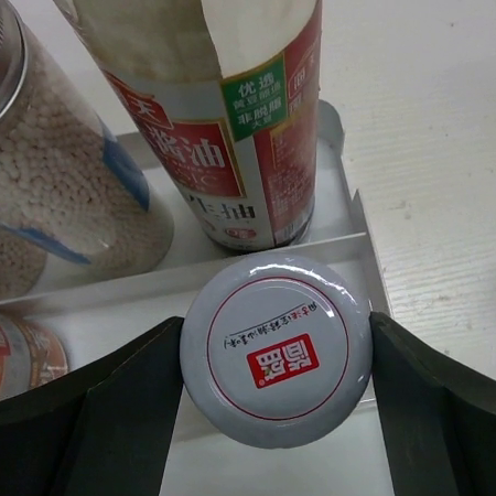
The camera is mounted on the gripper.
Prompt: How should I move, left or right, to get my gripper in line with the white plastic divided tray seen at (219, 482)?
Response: left

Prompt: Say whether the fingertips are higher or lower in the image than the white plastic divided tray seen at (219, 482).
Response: higher

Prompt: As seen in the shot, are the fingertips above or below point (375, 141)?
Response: below

